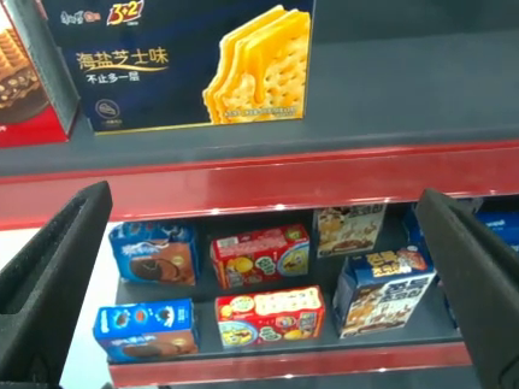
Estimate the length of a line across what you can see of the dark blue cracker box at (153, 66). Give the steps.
Actual size: about 15.0 cm
Opposite edges: (66, 66), (307, 66)
Size in pixels = 307 - 66 = 241 px
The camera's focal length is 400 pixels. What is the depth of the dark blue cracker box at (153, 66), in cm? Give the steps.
Depth = focal length * actual size / size in pixels = 400 * 15.0 / 241 = 24.9 cm
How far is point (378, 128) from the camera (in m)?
0.28
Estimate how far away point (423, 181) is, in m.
0.28
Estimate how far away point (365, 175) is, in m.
0.27
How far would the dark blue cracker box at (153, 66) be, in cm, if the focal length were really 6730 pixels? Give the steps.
Depth = focal length * actual size / size in pixels = 6730 * 15.0 / 241 = 418.9 cm
